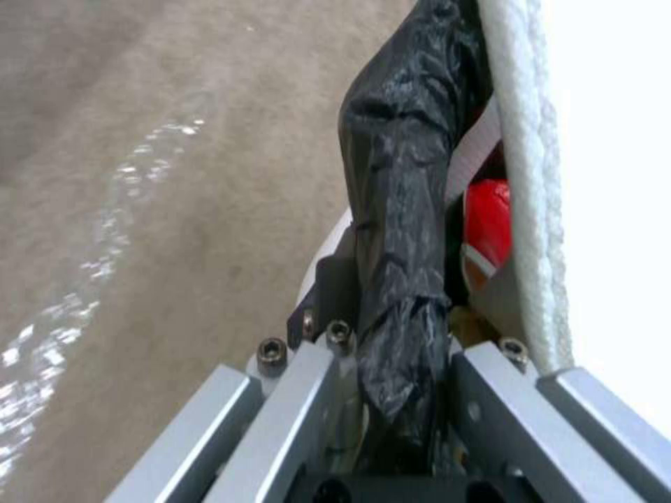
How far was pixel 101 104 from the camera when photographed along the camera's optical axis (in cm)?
42.4

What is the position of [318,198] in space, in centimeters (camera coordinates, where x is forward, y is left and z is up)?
(49.0, 2.3, 5.5)

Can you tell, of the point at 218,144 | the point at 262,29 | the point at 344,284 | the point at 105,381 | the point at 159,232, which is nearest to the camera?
the point at 344,284

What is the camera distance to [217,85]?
1.592ft

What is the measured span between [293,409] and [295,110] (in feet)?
1.614

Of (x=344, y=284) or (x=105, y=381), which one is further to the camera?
(x=105, y=381)

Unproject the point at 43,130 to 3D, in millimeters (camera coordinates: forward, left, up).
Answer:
(391, 334, 103)

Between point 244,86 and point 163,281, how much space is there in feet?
0.804

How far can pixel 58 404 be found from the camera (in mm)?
323

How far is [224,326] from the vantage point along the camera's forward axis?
0.389m

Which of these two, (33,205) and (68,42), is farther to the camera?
(68,42)

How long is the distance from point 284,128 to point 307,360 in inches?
17.85

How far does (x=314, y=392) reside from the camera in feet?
0.254

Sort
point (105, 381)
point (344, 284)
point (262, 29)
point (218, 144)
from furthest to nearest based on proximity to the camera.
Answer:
1. point (262, 29)
2. point (218, 144)
3. point (105, 381)
4. point (344, 284)

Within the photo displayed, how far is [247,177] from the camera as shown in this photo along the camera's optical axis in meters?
0.457

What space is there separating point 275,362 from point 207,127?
1.390 feet

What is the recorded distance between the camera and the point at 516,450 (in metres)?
0.070

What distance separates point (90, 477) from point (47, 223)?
0.204m

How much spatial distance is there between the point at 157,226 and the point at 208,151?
3.93 inches

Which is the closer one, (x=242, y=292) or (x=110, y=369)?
(x=110, y=369)

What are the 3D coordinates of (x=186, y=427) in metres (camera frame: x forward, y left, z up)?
(0.071, 0.031, -0.028)

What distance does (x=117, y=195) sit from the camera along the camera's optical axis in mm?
397

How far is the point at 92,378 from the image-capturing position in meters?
0.337
